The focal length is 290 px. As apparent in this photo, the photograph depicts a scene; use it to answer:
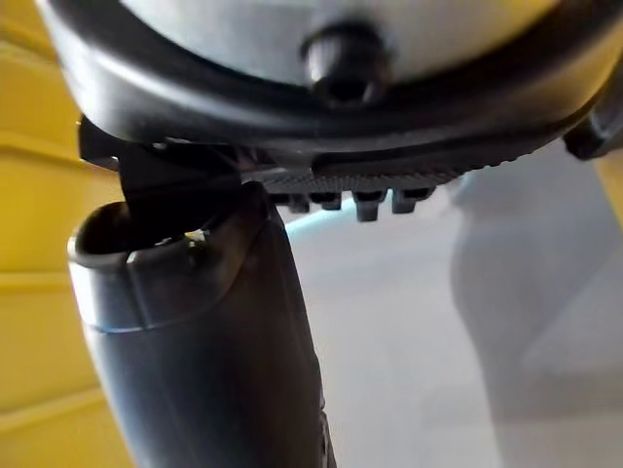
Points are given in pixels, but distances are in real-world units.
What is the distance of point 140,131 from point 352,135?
0.153ft

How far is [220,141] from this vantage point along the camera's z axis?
2.53 inches

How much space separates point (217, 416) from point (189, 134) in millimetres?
60

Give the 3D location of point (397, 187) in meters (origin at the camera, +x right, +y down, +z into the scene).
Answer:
(0.024, -0.015, 0.086)

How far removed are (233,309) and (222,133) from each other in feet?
0.121

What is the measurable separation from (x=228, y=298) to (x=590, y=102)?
0.090 m

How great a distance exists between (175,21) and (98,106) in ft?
0.087

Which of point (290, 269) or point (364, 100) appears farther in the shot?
point (290, 269)

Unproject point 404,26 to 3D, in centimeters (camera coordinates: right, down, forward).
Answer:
(1.5, -3.6, 4.9)

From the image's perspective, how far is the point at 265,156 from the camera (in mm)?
72

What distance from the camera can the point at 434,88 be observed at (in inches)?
2.29

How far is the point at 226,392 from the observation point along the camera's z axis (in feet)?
0.200

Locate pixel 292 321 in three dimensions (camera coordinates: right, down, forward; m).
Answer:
(-0.006, 0.021, 0.077)

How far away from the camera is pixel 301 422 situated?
0.249 feet

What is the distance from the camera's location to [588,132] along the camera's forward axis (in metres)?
0.129

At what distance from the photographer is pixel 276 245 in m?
0.076

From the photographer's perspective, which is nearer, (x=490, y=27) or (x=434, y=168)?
(x=490, y=27)

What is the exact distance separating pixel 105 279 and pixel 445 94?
7.4 cm

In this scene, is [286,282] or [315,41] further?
[286,282]

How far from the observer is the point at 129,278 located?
0.175 feet

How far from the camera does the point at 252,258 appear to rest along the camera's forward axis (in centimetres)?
6.7
